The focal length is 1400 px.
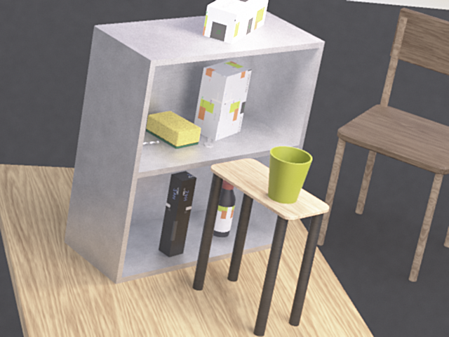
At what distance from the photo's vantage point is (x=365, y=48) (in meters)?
7.53

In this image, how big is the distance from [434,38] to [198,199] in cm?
201.4

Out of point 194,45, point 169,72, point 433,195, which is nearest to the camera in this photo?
point 194,45

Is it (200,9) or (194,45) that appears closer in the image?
(194,45)

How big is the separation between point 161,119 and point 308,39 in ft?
1.25

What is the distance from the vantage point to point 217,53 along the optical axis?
300.2 cm

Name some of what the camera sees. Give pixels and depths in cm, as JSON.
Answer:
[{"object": "box", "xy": [222, 100], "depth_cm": 318.9}]

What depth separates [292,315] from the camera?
305.2 cm

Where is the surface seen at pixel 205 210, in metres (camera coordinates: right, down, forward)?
(-0.048, 0.106, 3.484)

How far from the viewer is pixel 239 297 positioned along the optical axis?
3.14 metres

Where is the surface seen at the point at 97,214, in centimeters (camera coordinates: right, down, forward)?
(-28.3, 10.2, 311.5)

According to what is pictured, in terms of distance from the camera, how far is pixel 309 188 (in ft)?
18.69

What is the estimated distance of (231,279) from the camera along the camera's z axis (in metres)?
3.20

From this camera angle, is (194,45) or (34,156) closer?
(194,45)

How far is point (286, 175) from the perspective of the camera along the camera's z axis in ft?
9.47

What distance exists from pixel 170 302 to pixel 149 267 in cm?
13.1

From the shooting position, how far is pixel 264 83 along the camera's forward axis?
335.8cm

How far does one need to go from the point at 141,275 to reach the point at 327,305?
428mm
